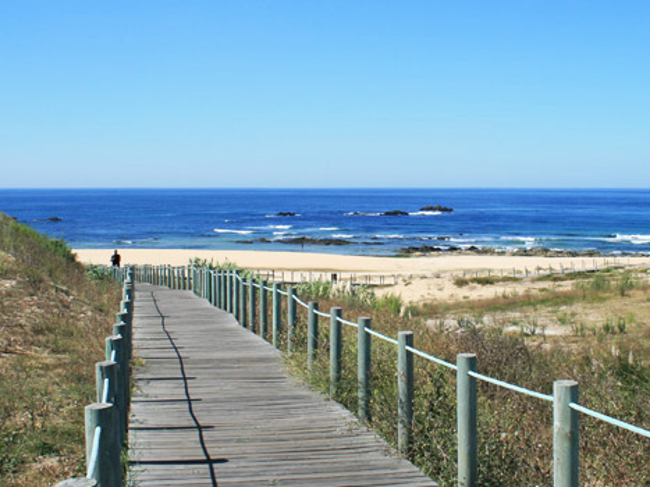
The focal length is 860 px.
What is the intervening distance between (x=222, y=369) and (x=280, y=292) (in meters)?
2.11

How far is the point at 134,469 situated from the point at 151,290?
73.1 feet

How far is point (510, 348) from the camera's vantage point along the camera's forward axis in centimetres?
1006

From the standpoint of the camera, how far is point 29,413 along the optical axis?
9.11 metres

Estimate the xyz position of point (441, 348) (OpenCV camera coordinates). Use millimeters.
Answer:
(1373, 1234, 9994)

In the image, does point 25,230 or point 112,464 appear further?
point 25,230

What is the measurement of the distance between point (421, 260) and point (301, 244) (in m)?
19.1

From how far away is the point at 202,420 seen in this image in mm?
7942

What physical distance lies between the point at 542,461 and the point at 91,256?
6337 cm

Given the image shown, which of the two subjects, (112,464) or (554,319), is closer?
(112,464)

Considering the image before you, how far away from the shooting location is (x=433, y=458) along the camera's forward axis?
644 cm

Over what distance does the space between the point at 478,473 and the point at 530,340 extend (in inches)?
415

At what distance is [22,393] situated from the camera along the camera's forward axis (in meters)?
10.1

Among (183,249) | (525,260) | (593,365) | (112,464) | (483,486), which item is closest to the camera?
(112,464)

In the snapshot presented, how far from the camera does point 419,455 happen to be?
6527mm

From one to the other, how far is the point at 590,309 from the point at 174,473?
16.7m

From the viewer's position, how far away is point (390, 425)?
723 centimetres

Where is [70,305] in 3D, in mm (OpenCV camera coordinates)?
(-5194, 1272, 18190)

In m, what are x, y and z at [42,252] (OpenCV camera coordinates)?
(-8.59, 0.28, 27.19)

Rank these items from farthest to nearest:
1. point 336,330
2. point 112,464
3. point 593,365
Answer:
1. point 593,365
2. point 336,330
3. point 112,464

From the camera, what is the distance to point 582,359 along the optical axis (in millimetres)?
10823

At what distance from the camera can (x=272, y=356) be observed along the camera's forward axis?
12.0 metres

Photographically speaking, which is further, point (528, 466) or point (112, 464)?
point (528, 466)
